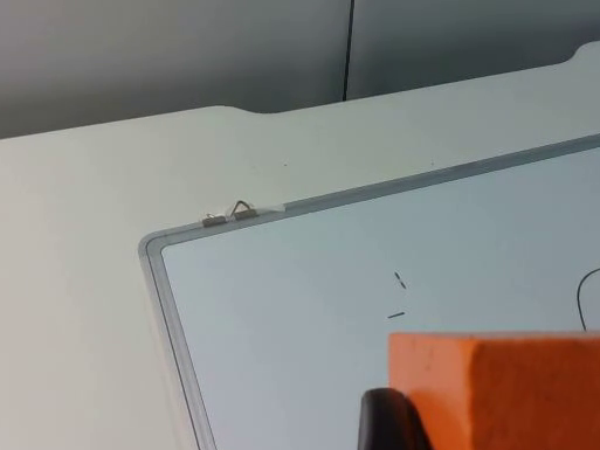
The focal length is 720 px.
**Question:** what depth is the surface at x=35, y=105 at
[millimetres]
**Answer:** It's roughly 729mm from the lens.

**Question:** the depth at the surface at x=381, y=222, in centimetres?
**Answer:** I'd say 60cm.

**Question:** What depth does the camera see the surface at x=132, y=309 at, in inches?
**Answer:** It's 21in away.

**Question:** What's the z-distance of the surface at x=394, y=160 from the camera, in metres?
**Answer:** 0.67m or so.

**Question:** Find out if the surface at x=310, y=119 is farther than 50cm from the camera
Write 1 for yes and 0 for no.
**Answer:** 1

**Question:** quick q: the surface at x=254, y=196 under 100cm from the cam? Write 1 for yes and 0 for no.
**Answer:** 1

